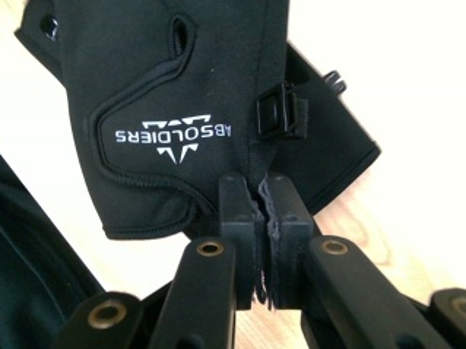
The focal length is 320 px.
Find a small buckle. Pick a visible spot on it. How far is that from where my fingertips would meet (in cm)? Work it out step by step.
Where the fingertips would meet: at (249, 198), depth ≈ 11.2 cm
Small buckle: at (282, 124), depth ≈ 8.5 cm
Forward = object depth - fingertip depth = 8.5 - 11.2 = -2.7 cm
Right of the fingertips ≈ 0.7 cm
Down from the fingertips ≈ -2.2 cm
Straight-line distance = √(forward² + right² + down²) = √((-2.7)² + 0.7² + (-2.2)²) = 3.6 cm
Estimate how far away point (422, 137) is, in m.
0.148
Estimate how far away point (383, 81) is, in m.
0.151
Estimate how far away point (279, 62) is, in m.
0.089
